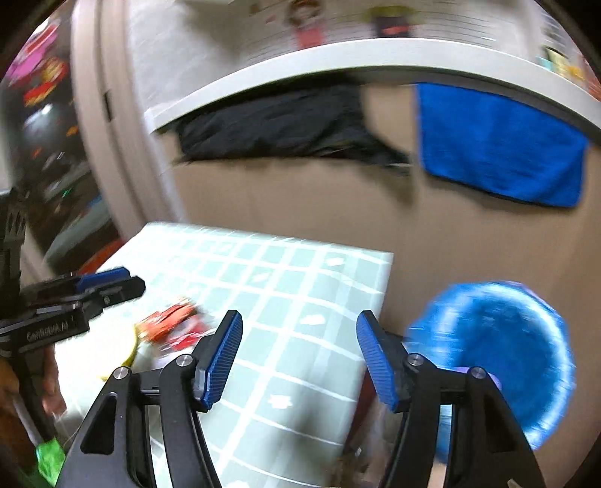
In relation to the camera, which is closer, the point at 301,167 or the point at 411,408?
the point at 411,408

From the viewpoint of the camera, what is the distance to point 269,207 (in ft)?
2.082

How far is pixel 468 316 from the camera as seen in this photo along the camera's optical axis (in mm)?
224

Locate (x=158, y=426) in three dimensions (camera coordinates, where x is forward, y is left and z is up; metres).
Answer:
(0.158, 0.148, -0.182)

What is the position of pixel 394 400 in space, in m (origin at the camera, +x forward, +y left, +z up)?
(0.058, -0.030, -0.047)

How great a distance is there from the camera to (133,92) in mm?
577

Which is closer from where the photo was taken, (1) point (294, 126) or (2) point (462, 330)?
(2) point (462, 330)

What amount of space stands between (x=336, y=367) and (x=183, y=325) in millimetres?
186

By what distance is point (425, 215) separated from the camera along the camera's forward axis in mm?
395

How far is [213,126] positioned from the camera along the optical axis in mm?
554

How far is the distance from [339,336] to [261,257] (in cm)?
17.4

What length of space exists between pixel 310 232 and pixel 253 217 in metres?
0.207

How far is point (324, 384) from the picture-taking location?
19.9 centimetres

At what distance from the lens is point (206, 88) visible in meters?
0.464

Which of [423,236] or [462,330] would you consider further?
[423,236]

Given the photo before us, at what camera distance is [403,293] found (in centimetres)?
53.6

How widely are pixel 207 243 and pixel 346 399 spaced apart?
352 mm
